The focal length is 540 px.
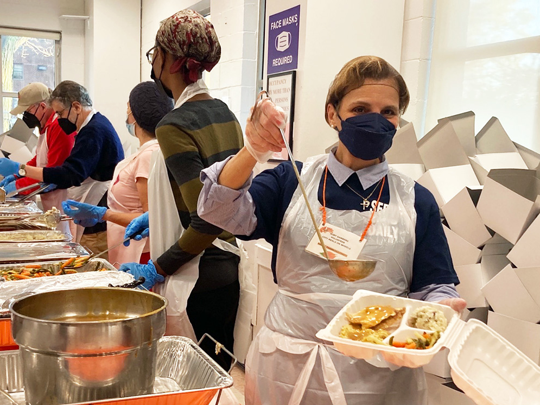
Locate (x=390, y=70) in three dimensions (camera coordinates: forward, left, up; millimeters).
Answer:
(1413, -315, 344)

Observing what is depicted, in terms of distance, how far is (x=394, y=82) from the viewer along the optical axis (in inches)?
56.0

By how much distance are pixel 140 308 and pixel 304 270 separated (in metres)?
0.51

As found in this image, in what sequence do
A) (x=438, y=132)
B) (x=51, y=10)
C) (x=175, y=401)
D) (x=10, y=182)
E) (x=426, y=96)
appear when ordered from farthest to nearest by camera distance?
(x=51, y=10), (x=10, y=182), (x=426, y=96), (x=438, y=132), (x=175, y=401)

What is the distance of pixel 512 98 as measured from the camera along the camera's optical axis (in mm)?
2166

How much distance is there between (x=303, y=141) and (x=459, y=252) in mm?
922

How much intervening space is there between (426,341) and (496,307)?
90 cm

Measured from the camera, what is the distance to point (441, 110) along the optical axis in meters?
2.48

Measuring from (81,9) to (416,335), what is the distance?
6.72 meters

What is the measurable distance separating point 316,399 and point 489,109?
1498 millimetres

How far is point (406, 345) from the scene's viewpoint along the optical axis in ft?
3.23

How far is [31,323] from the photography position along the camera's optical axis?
803mm

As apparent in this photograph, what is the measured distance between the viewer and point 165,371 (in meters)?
1.04

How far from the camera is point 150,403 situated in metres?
0.84

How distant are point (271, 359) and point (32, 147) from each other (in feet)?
16.0

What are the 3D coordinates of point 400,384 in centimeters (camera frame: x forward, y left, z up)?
(137, -33, -46)

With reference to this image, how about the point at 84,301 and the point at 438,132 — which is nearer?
the point at 84,301

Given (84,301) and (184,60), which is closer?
(84,301)

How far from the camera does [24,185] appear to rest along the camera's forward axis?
4034 mm

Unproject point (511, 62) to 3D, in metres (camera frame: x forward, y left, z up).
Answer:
(2.17, -0.97, 0.56)

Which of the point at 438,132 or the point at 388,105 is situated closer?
the point at 388,105

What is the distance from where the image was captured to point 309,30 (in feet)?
7.97

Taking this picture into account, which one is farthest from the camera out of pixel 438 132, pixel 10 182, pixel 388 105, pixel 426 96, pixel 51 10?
pixel 51 10
